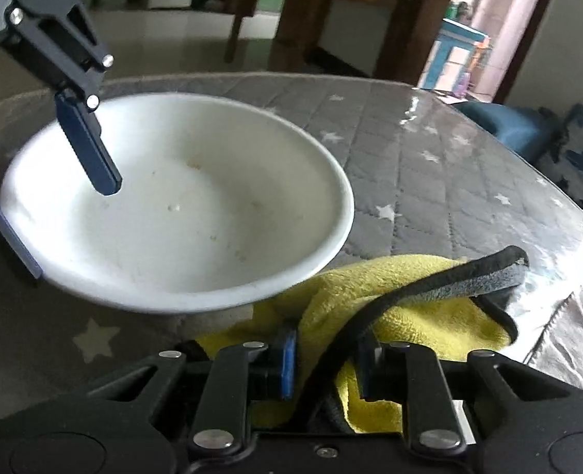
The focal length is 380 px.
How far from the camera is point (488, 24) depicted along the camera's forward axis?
3220 millimetres

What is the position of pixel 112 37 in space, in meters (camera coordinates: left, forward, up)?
(1.463, 2.544, 1.562)

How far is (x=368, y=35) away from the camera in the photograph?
7.531ft

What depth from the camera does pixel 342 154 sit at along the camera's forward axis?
35.8 centimetres

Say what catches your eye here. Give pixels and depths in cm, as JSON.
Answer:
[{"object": "yellow cloth", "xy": [425, 313], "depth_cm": 14.6}]

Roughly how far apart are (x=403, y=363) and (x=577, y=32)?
1.961 m

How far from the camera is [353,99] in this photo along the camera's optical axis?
0.486m

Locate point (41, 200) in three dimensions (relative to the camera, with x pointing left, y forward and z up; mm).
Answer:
(144, 187, 20)

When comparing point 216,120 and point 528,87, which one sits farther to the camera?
point 528,87

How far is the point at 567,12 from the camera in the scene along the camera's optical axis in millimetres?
1232

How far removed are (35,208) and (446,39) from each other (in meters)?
3.059

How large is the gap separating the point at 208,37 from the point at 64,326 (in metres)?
3.269

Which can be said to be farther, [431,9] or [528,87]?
[431,9]

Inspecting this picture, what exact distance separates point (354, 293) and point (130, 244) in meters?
0.132

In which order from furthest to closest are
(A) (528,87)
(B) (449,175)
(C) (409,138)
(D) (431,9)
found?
(D) (431,9)
(A) (528,87)
(C) (409,138)
(B) (449,175)

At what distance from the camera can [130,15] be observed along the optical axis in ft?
10.480

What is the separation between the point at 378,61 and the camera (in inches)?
89.98

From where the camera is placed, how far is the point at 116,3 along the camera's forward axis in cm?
336.7
